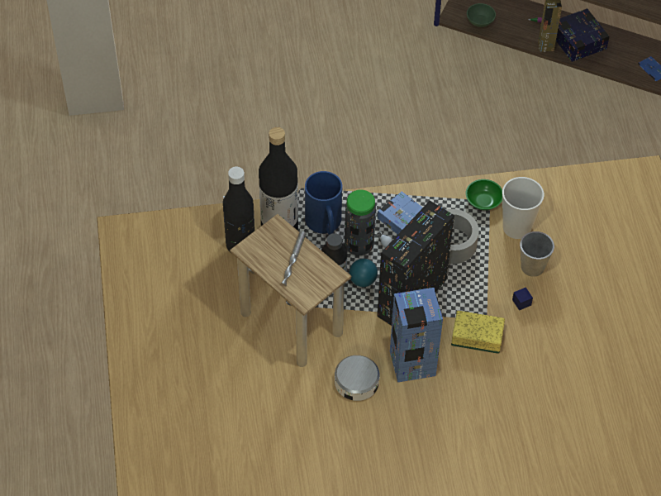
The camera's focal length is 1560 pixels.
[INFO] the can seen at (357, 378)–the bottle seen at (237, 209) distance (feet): 1.3
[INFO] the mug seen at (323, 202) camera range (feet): 10.1
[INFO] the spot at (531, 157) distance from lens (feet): 14.8
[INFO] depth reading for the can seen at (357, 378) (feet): 9.6
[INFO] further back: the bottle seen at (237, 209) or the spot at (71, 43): spot at (71, 43)
